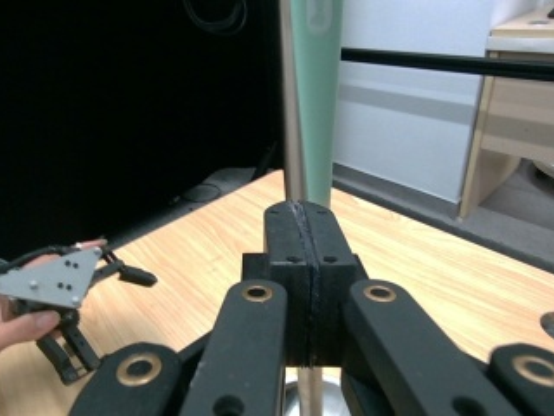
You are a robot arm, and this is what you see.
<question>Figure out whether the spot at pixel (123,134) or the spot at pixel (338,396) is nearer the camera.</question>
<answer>spot at pixel (338,396)</answer>
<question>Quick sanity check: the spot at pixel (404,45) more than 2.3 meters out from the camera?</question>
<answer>no</answer>
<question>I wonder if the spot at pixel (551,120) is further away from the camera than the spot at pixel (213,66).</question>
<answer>no</answer>
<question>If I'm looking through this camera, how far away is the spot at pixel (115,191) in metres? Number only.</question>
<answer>1.32</answer>
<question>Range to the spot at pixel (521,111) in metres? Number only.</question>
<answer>1.29</answer>
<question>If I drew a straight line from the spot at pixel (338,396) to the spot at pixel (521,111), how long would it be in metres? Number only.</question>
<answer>1.29</answer>
